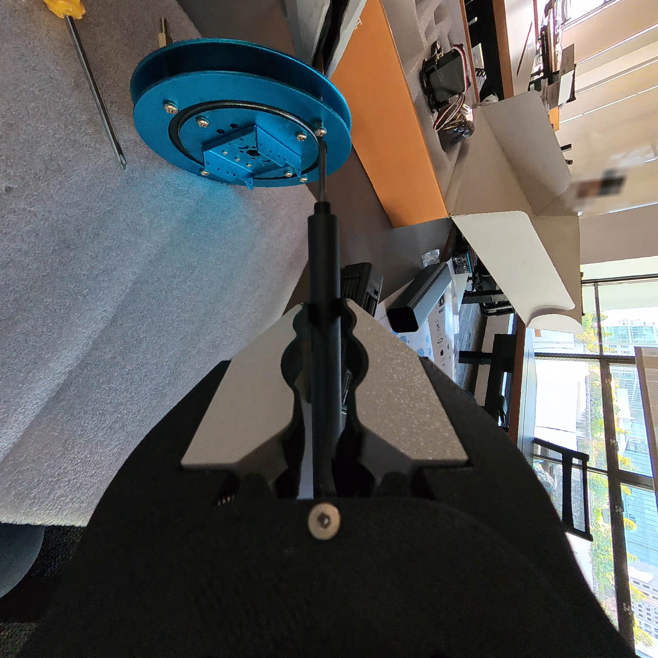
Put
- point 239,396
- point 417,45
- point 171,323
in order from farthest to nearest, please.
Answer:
point 417,45, point 171,323, point 239,396

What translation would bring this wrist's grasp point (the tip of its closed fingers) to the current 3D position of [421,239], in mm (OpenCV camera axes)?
(179, -160, 378)

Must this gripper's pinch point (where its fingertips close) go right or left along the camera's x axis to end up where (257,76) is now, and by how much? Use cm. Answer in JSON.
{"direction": "left", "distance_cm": 2.8}

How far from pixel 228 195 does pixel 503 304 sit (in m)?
2.365

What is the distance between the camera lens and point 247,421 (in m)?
0.073

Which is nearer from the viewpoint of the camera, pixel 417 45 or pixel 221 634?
pixel 221 634

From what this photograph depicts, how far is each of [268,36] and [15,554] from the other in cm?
52.7

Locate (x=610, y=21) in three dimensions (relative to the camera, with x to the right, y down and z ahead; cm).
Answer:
(471.3, -514.8, 461.5)

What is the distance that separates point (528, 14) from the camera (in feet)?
4.618

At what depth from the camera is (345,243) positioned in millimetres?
347

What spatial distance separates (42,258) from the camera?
0.142 m

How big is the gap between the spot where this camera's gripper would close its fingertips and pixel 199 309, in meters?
0.106

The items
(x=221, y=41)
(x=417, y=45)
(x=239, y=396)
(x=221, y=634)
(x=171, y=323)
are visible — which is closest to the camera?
(x=221, y=634)

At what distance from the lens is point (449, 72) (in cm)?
33.3

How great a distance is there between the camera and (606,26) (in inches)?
183.86

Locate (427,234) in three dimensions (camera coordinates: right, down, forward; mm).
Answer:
(198, -189, 554)

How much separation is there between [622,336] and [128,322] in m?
4.448

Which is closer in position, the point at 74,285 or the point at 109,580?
the point at 109,580

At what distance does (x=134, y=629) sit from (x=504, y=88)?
1.562 metres

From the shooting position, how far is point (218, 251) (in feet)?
0.702

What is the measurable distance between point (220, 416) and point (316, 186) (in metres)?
0.292

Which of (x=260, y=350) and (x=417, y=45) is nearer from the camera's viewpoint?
(x=260, y=350)

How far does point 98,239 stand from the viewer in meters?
0.159

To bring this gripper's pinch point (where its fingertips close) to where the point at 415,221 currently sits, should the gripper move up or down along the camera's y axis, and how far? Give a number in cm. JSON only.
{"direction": "up", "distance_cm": 14.7}

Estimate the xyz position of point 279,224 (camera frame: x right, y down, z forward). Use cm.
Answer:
(-4.7, -9.9, 26.1)

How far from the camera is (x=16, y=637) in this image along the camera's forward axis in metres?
0.591

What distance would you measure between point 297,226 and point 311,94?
157mm
